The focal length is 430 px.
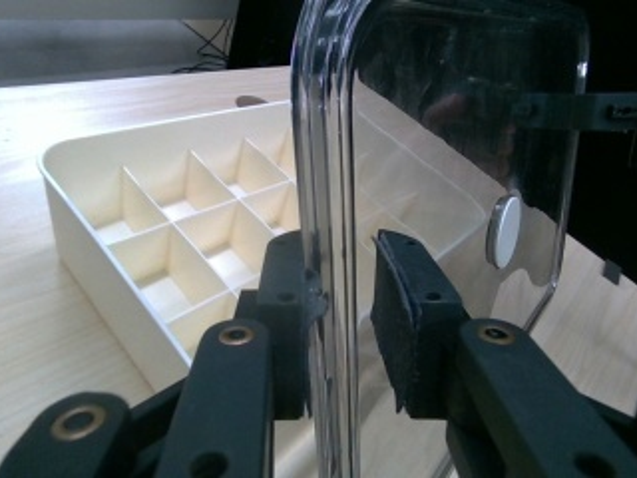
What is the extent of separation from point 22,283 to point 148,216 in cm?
8.8

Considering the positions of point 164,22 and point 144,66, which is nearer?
point 144,66

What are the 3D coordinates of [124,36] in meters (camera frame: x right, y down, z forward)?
(-0.816, -0.849, 1.772)

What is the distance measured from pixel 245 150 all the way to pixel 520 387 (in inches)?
13.81

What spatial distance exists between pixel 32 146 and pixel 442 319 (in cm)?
39.2

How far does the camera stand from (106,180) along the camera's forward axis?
0.972 ft

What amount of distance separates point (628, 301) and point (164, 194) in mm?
524

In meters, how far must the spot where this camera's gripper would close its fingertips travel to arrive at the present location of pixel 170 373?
0.138

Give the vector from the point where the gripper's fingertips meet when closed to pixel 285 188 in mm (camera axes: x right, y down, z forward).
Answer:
(-32, -49, 241)

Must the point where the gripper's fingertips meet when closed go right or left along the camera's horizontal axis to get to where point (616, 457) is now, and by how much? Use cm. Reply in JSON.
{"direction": "right", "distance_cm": 2.8}

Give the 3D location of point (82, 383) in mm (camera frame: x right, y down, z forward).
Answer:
(-134, 82, 238)

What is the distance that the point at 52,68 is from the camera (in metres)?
1.501

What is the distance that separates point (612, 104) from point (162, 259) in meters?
0.313

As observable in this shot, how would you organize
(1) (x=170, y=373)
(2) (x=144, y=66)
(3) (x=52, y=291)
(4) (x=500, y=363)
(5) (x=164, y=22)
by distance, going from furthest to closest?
(5) (x=164, y=22), (2) (x=144, y=66), (3) (x=52, y=291), (1) (x=170, y=373), (4) (x=500, y=363)

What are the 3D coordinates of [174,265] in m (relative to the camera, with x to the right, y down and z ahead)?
(-0.100, 0.019, 0.294)

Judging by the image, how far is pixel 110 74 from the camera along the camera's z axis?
1.615 meters

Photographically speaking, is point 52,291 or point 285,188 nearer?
point 52,291

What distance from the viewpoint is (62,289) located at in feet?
0.894

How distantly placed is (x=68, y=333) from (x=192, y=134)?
167 millimetres

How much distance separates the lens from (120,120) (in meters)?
0.417

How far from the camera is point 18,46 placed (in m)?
1.500

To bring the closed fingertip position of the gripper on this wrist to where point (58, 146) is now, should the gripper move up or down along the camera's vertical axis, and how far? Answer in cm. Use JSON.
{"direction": "up", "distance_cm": 6.4}

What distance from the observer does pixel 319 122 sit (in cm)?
7.8

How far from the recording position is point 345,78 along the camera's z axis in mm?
76

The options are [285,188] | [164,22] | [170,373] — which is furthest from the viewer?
[164,22]

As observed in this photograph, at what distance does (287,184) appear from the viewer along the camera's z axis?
0.354m
